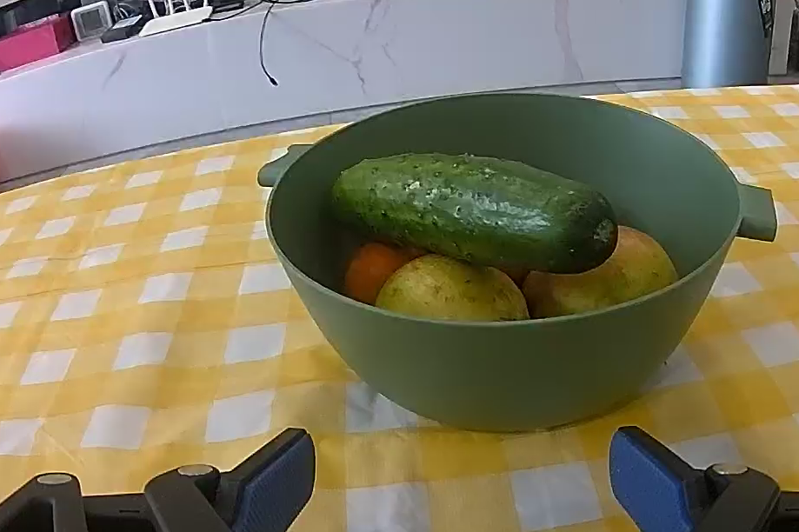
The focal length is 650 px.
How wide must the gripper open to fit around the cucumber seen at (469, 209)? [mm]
About 36 mm.

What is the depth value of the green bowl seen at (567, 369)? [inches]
About 8.0 in.

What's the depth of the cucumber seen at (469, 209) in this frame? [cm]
About 21.4 cm.

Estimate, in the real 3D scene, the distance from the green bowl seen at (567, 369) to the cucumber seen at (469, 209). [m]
About 0.061 m.

